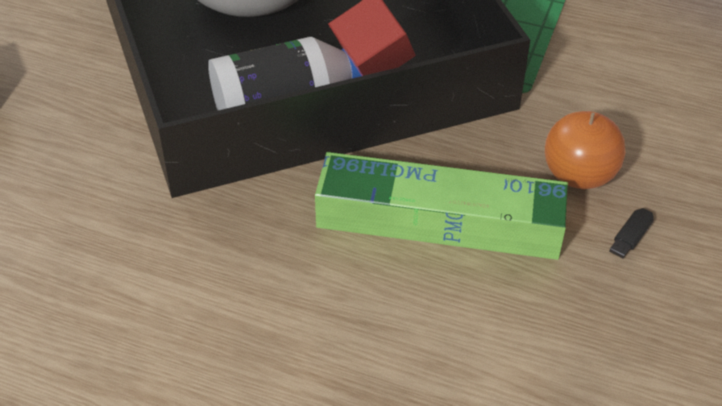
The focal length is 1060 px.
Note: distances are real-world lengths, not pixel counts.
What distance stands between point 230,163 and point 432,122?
0.558ft

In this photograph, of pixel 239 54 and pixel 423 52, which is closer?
pixel 239 54

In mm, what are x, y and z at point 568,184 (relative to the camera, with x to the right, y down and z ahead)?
(160, -15, 817)

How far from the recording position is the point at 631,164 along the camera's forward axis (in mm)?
852

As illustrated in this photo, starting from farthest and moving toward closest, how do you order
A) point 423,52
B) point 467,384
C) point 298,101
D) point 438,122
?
point 423,52 → point 438,122 → point 298,101 → point 467,384

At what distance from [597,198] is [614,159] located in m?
0.041

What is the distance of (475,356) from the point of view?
0.728 meters

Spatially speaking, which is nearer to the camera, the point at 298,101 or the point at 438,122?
the point at 298,101

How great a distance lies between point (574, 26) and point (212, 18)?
33.3 centimetres

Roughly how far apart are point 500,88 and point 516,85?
0.015 metres

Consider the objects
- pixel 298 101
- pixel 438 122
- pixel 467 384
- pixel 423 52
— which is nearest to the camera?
pixel 467 384

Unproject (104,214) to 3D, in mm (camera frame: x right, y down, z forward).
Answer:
(-197, 9, 813)

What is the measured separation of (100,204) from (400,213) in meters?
0.235

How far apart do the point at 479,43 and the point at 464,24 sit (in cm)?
3.1

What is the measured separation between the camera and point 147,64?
927mm

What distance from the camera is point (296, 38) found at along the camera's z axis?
37.49 inches

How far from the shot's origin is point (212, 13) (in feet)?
3.202

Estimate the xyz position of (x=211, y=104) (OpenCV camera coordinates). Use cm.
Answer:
(-12.6, -8.3, 89.3)

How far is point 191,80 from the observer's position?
91.3 cm

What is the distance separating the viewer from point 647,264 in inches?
30.81

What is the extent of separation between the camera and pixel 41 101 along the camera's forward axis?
89.9 cm

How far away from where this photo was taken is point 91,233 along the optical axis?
80.1 cm
